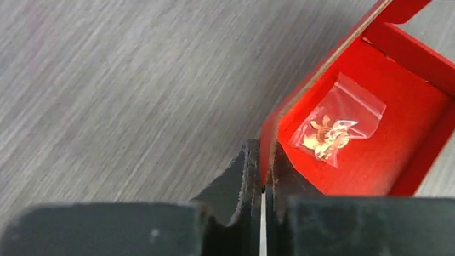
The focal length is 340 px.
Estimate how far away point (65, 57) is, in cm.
19.7
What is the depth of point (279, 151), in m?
0.126
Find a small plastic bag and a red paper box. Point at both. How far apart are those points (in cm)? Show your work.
Small plastic bag: pixel (349, 113), depth ~ 22.2 cm
Red paper box: pixel (428, 93), depth ~ 23.1 cm
Difference across the image ~ 5.9 cm
Depth difference = 23.1 - 22.2 = 0.9 cm
Distance = sqrt(difference across the image**2 + depth difference**2) = sqrt(5.9**2 + 0.9**2) = 6.0 cm
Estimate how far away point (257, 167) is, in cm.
10.8
